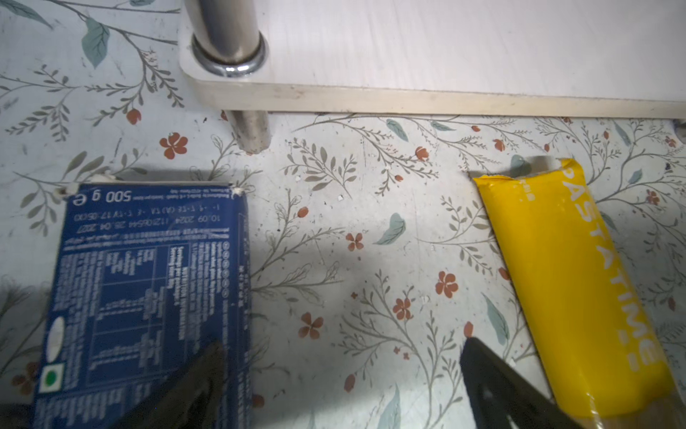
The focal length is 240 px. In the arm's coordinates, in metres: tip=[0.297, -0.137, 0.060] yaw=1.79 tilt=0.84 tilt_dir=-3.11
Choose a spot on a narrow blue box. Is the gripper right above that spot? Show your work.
Narrow blue box: pixel (151, 283)
Spot straight below the gripper: (326, 337)
Error right in the picture: about -0.079 m
Error up in the picture: about 0.025 m
Picture right, in the arm's axes = (cos(yaw), sin(yaw)) = (cos(1.79), sin(1.79)) = (-0.217, 0.976)
Picture up, in the arm's axes = (-sin(yaw), cos(yaw)) = (-0.976, -0.217)
Move = error right * picture right + error up * picture up = -0.079 * (-0.217, 0.976) + 0.025 * (-0.976, -0.217) = (-0.007, -0.083) m
Target = tip + move = (0.297, -0.137) + (-0.007, -0.083) = (0.290, -0.220) m
Distance to move = sqrt((-0.007)^2 + (-0.083)^2) = 0.083 m
Lined up (within 0.02 m)? 0.083 >= 0.02, so no
